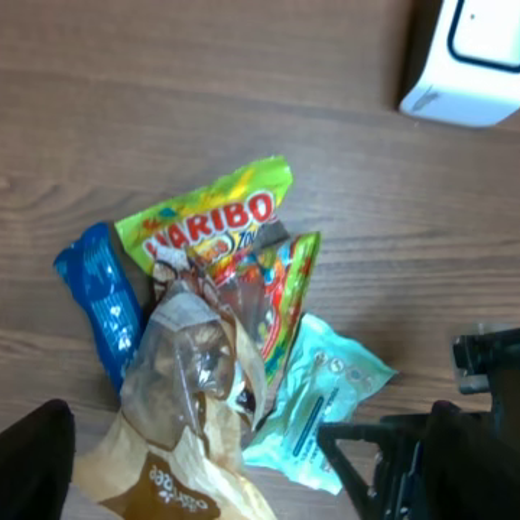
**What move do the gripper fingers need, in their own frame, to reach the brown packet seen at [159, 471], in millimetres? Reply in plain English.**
Should be 54 mm left, 182 mm down and 141 mm forward.

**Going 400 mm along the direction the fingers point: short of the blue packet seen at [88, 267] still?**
No.

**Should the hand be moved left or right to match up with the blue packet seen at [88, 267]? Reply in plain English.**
Left, judging by the image.

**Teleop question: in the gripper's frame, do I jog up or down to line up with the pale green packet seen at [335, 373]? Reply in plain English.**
In the end effector's frame, the vertical direction toward the pale green packet seen at [335, 373] is down.

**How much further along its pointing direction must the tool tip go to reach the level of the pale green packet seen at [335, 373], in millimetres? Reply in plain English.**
221 mm ahead.

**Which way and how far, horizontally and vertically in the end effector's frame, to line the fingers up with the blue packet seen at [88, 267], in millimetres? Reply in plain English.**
In the gripper's frame, pointing the fingers straight at the blue packet seen at [88, 267] calls for a shift of 111 mm left and 80 mm down.

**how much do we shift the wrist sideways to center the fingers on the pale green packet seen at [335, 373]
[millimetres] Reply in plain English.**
73 mm right, more or less.

